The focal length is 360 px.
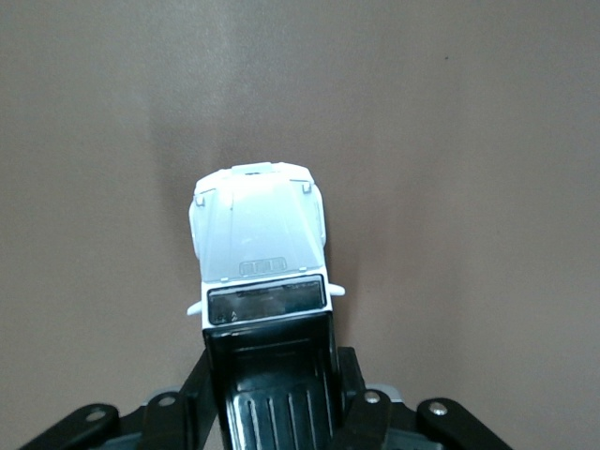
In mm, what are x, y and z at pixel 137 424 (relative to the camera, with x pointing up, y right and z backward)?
(-60, -51, -111)

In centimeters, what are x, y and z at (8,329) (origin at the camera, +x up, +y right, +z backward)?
(-4.9, -14.4, -17.7)

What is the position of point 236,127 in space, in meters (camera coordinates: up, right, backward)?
(0.048, -0.031, -0.171)

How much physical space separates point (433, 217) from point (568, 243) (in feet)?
0.247

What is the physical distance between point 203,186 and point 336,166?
69mm

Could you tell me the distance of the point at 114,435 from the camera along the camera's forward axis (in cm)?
10.5

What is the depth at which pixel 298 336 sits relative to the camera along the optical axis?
0.407 ft

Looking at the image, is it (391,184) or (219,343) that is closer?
(219,343)

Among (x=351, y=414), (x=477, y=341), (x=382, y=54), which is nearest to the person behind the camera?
(x=351, y=414)

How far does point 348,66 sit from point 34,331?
0.656 ft

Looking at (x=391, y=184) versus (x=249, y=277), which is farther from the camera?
(x=391, y=184)

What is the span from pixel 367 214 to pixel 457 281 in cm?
6.0

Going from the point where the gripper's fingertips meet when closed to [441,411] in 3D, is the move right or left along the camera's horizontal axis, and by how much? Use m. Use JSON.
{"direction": "right", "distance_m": 0.050}

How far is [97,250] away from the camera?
0.175 m

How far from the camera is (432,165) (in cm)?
18.0

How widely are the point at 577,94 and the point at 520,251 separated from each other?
0.271 feet

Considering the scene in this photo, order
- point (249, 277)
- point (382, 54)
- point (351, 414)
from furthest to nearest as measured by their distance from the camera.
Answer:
point (382, 54)
point (249, 277)
point (351, 414)

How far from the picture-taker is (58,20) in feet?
0.527

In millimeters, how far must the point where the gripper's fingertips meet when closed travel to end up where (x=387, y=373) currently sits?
64

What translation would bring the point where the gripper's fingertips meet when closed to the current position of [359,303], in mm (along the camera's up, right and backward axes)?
(24, 39, -22)

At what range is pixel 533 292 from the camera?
0.630 ft

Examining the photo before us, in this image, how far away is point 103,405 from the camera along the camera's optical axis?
11.1 cm

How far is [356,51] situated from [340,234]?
8.8 centimetres

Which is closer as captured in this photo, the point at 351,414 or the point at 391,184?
the point at 351,414

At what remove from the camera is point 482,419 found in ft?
0.656

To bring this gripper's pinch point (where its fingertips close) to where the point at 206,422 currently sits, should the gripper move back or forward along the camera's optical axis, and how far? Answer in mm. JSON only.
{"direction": "back", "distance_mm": 30}

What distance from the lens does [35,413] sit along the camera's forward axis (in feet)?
0.601
